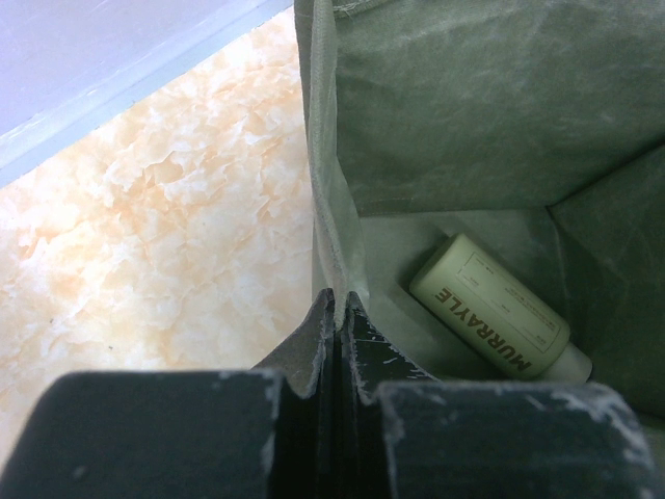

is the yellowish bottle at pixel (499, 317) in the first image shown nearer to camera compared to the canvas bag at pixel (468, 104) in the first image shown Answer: No.
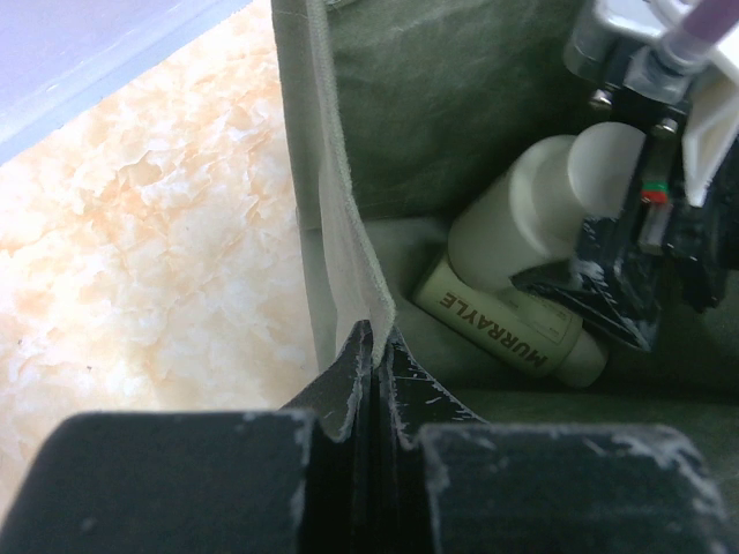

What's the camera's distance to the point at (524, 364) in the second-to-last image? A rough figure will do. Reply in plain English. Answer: 32 cm or so.
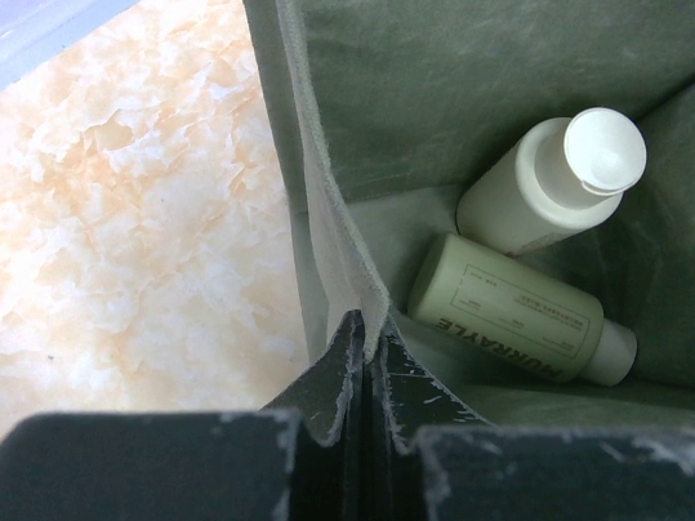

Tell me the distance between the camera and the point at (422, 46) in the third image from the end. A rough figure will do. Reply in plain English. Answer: It's roughly 18 cm from the lens.
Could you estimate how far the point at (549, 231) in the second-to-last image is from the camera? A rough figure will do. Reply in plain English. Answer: Approximately 24 cm.
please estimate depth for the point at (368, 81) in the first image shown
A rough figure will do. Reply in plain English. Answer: Estimated at 20 cm.
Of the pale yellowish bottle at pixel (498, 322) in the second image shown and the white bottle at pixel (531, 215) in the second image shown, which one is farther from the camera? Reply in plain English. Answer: I'd go with the pale yellowish bottle.
